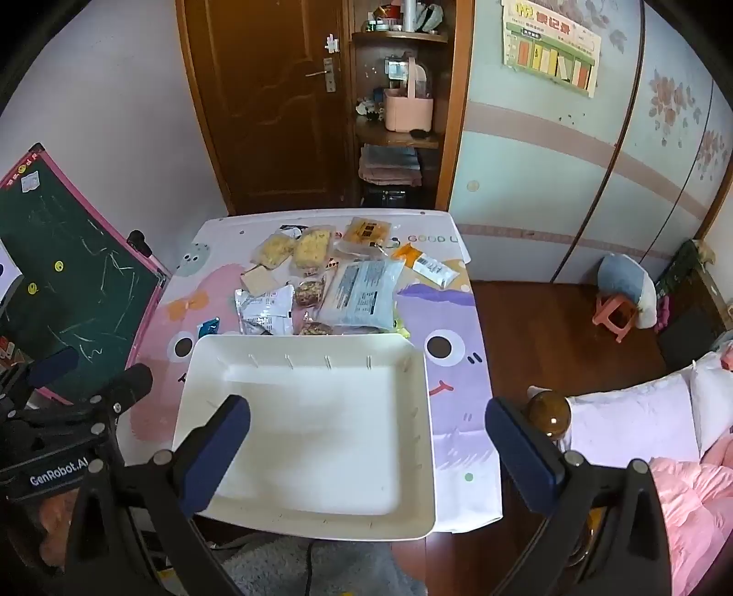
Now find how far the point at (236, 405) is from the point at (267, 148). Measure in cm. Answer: About 165.3cm, straight-line.
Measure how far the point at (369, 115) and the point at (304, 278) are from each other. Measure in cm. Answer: Looks like 98.5cm.
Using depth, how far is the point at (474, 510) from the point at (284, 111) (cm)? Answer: About 166.8cm.
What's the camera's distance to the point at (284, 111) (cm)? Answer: 112.5cm, roughly.
